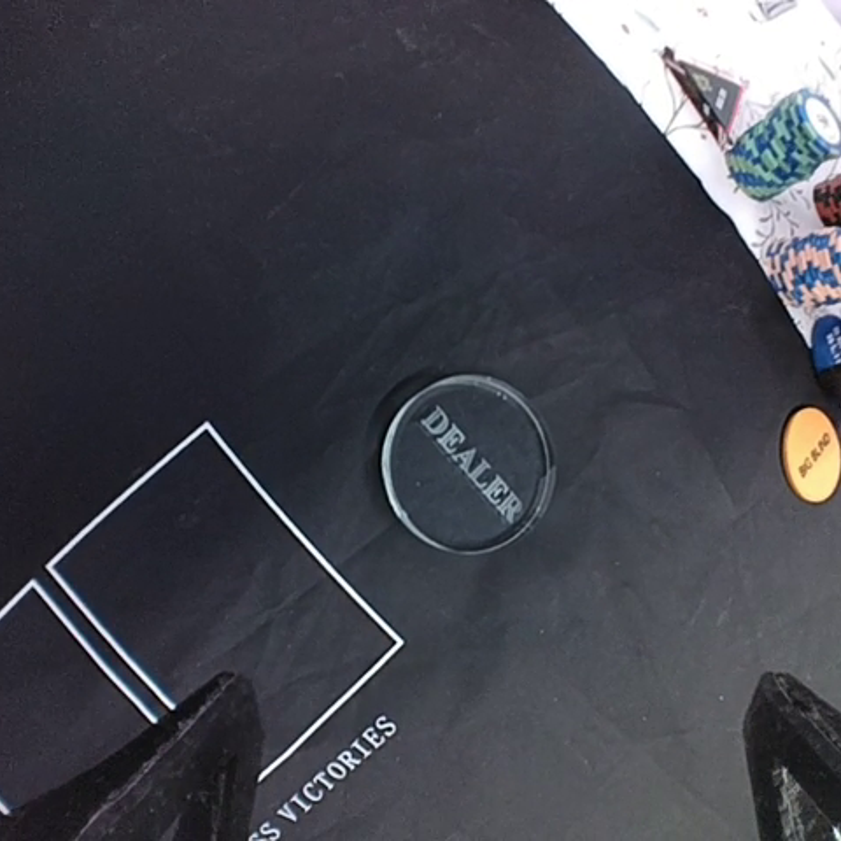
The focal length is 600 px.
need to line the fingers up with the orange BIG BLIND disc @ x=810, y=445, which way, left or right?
right
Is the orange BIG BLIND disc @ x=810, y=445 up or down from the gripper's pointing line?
down
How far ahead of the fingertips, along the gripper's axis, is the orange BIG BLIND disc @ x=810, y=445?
18.5 centimetres
